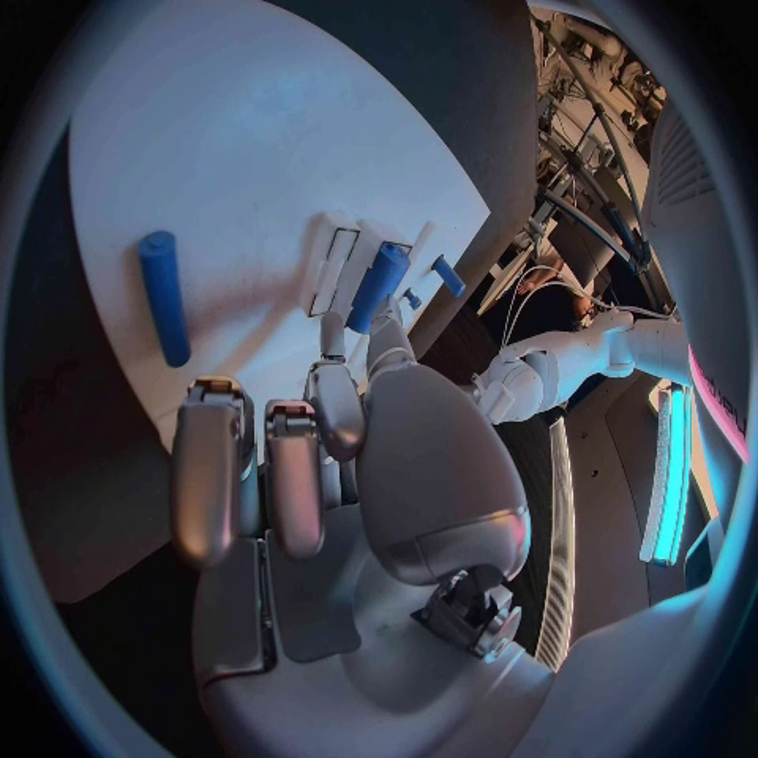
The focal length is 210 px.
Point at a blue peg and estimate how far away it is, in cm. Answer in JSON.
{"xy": [379, 285], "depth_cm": 14.1}
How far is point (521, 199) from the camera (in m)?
0.313
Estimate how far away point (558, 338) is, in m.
0.312
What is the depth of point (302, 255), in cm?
11.1
